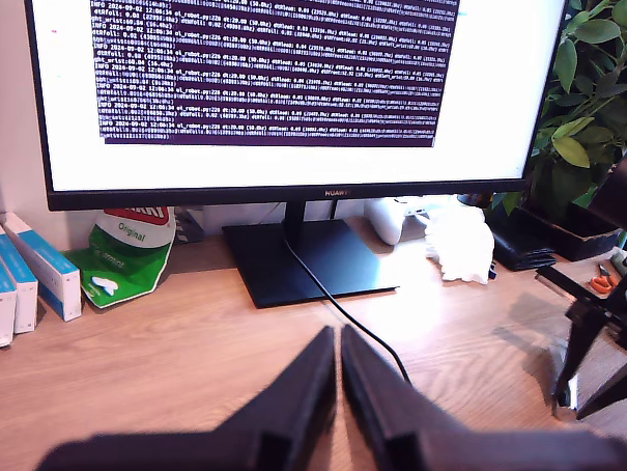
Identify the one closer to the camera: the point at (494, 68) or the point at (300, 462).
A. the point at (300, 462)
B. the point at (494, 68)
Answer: A.
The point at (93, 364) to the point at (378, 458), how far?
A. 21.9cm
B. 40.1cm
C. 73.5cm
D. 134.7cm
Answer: B.
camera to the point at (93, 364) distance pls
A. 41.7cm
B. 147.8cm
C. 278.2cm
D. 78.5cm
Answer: A.
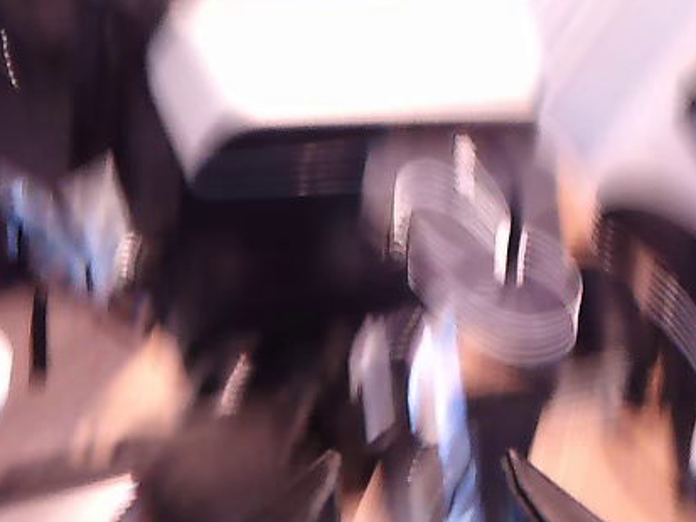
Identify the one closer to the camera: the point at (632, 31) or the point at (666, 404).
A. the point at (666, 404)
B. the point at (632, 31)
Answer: A.
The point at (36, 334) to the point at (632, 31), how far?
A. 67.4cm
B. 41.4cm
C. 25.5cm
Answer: A.
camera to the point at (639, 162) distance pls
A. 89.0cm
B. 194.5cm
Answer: A.
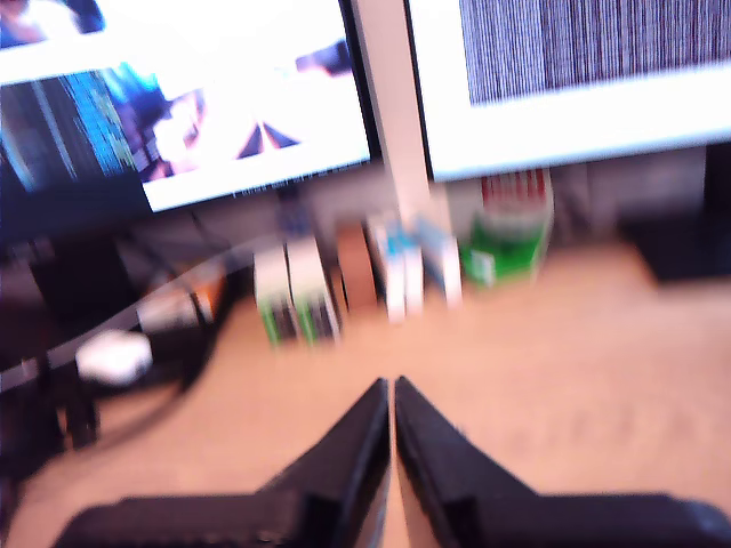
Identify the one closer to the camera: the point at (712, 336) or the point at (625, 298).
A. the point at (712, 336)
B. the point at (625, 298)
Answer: A.
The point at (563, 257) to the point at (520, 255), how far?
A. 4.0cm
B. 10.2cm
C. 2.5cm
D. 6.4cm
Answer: A.
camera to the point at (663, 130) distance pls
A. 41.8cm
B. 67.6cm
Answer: A.
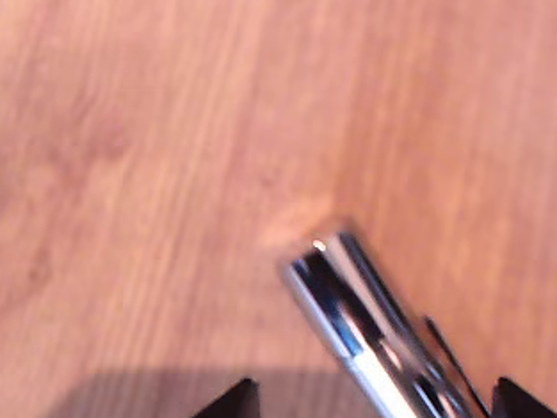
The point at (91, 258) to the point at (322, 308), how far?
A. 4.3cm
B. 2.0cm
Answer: A.
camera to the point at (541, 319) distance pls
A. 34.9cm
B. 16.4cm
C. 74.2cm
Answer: B.
